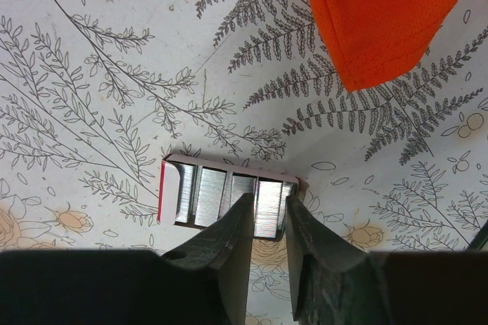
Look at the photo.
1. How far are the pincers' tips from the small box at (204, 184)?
34 millimeters
